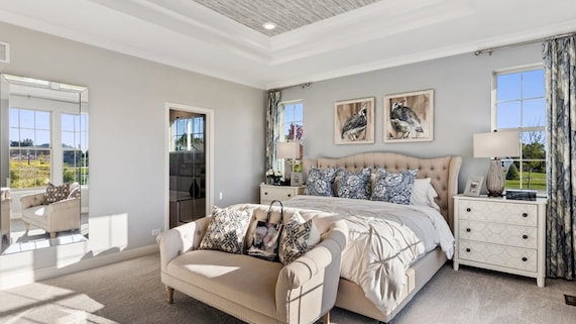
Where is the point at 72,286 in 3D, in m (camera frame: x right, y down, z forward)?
(-2.14, 1.24, 3.31)

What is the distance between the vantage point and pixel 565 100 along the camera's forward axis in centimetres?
325

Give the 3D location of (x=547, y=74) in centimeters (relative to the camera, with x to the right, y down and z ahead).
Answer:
(275, -93, 339)

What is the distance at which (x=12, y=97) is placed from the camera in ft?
11.0

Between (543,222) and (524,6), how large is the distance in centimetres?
206

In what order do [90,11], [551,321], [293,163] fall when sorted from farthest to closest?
[293,163] > [90,11] > [551,321]

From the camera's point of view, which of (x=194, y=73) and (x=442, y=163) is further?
(x=194, y=73)

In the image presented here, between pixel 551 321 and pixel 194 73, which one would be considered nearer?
pixel 551 321

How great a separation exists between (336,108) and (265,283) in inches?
138

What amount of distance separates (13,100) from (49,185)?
0.91 meters

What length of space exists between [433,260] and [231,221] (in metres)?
2.01

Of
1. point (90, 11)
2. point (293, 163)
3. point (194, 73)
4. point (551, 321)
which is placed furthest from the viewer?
point (293, 163)

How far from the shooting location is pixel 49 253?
3.60 metres

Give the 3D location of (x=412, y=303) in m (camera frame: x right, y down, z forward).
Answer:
(1.09, 1.23, 2.80)

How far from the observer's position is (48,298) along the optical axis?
3.03 metres

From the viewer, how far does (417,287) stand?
2.79 m

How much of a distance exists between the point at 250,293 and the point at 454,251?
2.56 metres

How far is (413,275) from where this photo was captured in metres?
2.66

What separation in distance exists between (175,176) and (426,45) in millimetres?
4483

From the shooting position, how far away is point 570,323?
241 centimetres

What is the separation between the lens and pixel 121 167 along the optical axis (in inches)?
162

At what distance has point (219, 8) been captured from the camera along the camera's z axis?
11.8 feet

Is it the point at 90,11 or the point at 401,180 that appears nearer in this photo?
the point at 90,11
